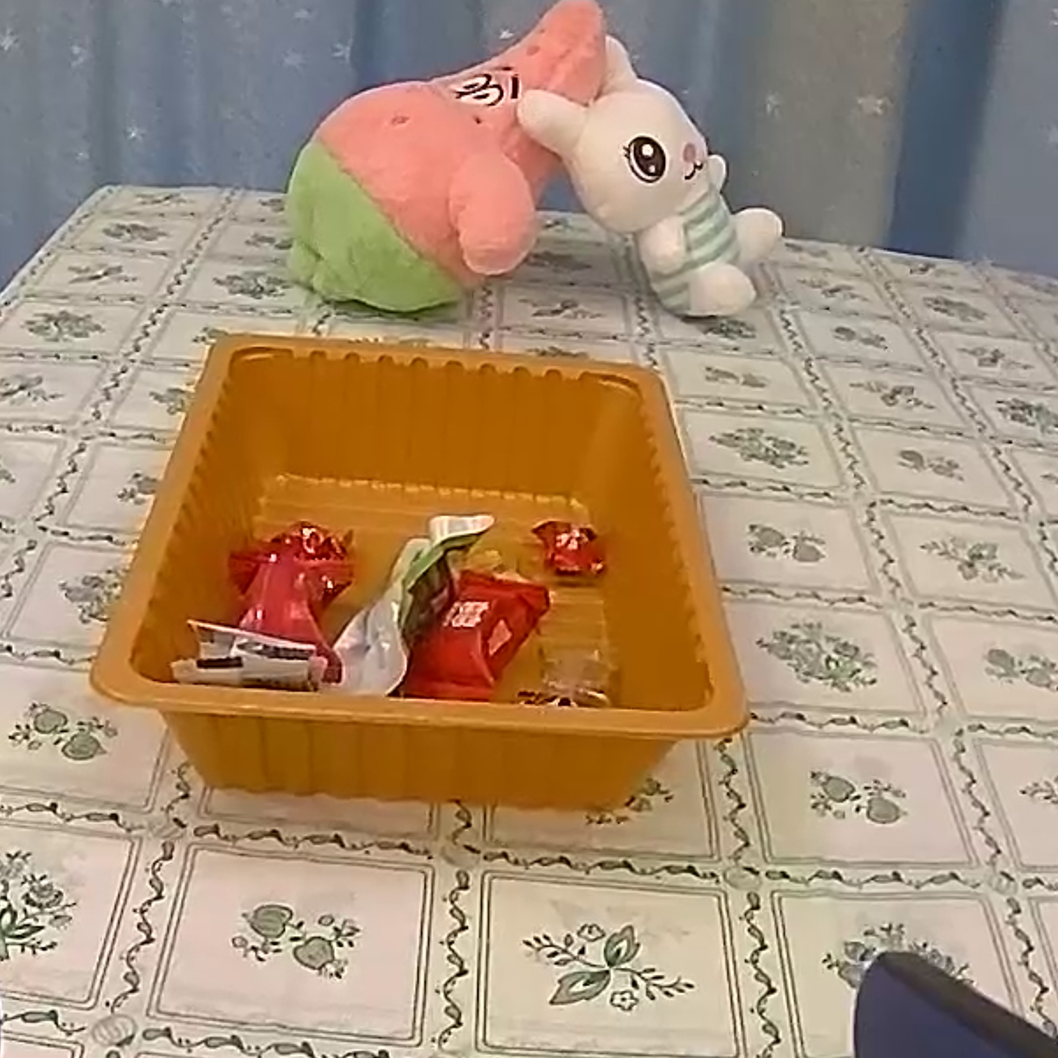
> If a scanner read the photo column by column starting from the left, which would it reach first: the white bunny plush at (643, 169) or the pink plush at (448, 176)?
the pink plush
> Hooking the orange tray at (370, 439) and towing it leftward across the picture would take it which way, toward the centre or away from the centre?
away from the centre
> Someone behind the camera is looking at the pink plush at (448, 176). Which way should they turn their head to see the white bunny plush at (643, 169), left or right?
right
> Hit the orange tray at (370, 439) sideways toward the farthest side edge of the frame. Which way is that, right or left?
right
